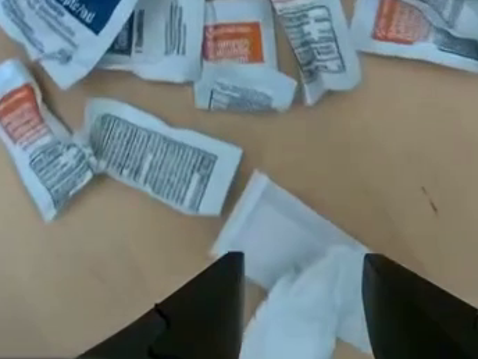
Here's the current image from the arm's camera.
Q1. Sorting detections by x ascending, would the small packet near x=392, y=29 come after or before an object sitting exactly at the image centre?
A1. After.

Q2. Sweeping your gaze up the frame from its lower edge, which would you notice first, the white packet near x=49, y=157 or the small packet near x=392, y=29?
A2. The white packet.

Q3. If the photo were rotated 180 degrees, would the white packet near x=49, y=157 be to the left or right of the small packet near x=392, y=29?
A3. Right.

